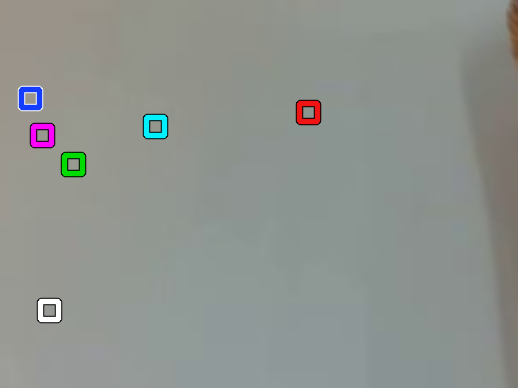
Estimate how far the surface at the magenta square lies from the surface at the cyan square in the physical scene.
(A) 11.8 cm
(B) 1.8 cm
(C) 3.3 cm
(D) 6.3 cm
(D)
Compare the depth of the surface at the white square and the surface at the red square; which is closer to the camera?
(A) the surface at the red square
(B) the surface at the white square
(B)
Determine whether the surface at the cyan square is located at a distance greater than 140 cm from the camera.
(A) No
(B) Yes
(A)
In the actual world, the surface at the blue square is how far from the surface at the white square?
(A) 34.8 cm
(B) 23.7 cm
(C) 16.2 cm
(C)
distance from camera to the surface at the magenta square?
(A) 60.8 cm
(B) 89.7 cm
(A)
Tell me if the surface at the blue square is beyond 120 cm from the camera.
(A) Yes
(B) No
(B)
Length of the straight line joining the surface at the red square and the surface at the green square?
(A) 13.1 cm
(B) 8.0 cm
(A)
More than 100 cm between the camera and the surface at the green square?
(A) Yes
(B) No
(B)
